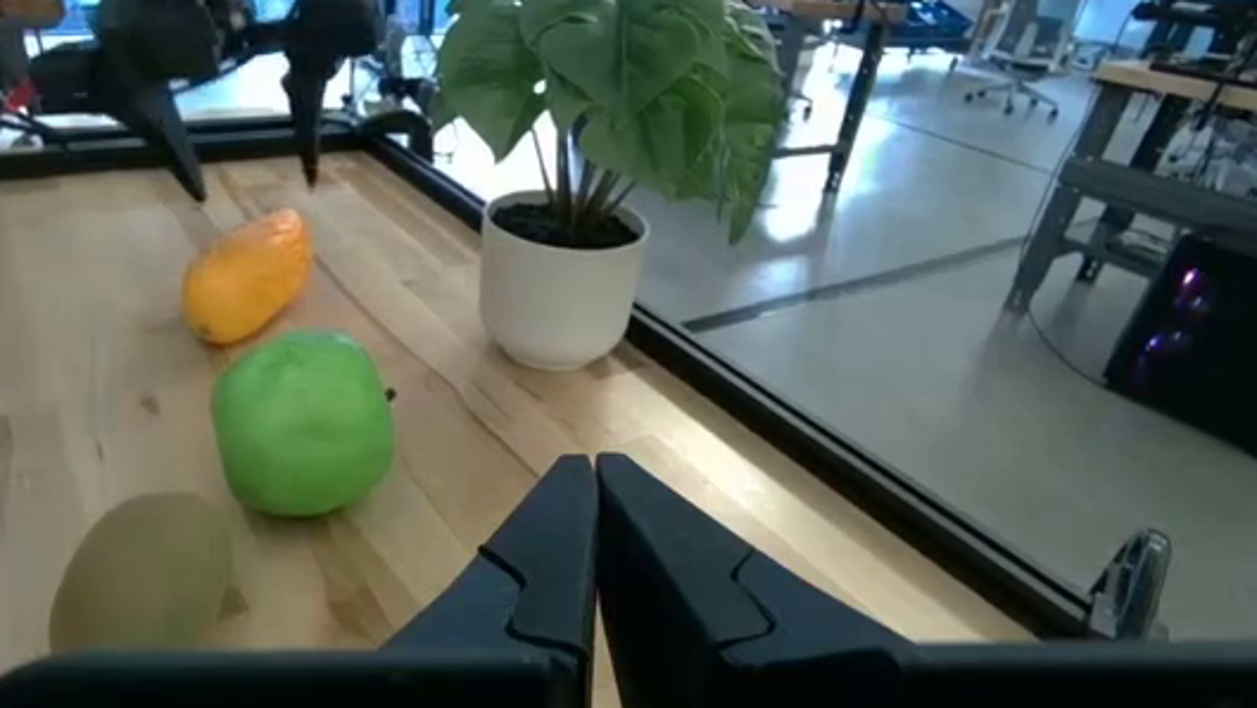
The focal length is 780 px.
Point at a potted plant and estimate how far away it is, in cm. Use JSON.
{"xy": [599, 39], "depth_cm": 31.8}
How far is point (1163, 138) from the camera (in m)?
2.58
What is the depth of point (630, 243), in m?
0.42
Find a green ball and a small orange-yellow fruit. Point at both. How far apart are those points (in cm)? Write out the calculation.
Green ball: pixel (305, 428), depth ≈ 29.7 cm
Small orange-yellow fruit: pixel (245, 276), depth ≈ 43.8 cm
Gap in the image plane ≈ 10.6 cm
Depth gap = 43.8 - 29.7 = 14.1 cm
Distance = √(gap in the image plane² + depth gap²) = √(10.6² + 14.1²) = 17.6 cm
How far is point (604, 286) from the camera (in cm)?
42.0
